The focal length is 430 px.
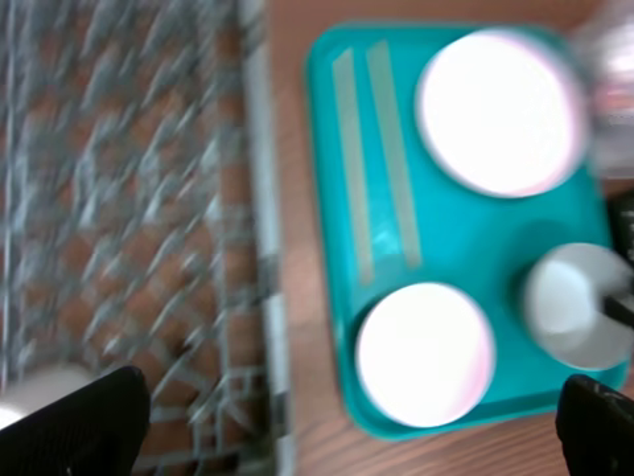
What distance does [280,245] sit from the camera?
41.2cm

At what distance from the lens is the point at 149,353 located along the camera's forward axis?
37.5cm

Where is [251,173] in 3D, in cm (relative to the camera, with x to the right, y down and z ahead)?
(-6.0, -6.0, 40.6)

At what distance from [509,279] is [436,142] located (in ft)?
0.53

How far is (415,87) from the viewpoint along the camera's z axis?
449mm

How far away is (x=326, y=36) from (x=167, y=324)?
0.32 metres

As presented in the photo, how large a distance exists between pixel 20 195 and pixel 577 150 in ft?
1.77

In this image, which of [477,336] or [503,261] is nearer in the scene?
[477,336]

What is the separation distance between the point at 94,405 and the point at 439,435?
38.9 centimetres

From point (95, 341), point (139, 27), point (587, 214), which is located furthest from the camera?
point (587, 214)

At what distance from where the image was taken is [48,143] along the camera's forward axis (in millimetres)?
388

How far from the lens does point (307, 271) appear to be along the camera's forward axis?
41.1 cm

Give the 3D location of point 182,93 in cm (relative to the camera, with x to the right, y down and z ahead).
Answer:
(-12.3, -13.5, 41.1)

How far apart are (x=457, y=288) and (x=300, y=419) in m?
0.20

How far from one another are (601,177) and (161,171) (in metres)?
0.46

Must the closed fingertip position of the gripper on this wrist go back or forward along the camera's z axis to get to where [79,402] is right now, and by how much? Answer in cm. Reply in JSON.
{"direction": "back", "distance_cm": 1.7}

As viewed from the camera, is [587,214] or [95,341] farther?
[587,214]

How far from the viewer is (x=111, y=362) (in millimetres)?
369

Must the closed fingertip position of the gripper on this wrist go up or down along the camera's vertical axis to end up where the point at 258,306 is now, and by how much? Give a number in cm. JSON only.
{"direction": "down", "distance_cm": 2.6}

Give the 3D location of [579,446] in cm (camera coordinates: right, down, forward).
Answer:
(5.4, 4.3, 8.3)

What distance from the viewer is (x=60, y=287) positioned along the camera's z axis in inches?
14.67

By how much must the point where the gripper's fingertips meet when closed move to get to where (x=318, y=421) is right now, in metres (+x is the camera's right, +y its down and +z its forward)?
(-0.005, 0.133, 0.296)

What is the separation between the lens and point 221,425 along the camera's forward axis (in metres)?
0.37

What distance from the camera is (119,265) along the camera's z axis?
383mm

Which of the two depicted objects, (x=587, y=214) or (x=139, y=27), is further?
(x=587, y=214)

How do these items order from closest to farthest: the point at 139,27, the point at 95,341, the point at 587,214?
the point at 95,341 → the point at 139,27 → the point at 587,214

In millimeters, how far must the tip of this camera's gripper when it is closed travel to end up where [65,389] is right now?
288
